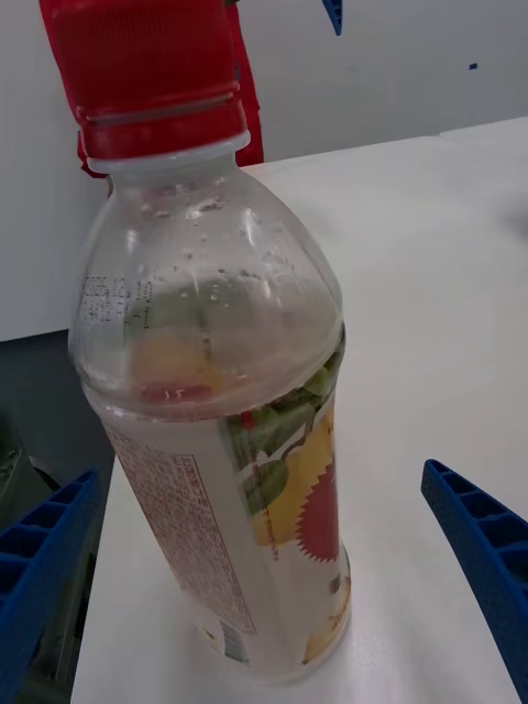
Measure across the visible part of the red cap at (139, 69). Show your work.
Actual size ≈ 2.9 cm
Endpoints: (64, 83), (232, 54)
Size in pixels = √((232 − 64)² + (83 − 54)²) = 170 px
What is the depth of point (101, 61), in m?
0.066
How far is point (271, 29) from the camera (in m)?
1.376
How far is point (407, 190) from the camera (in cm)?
62.7
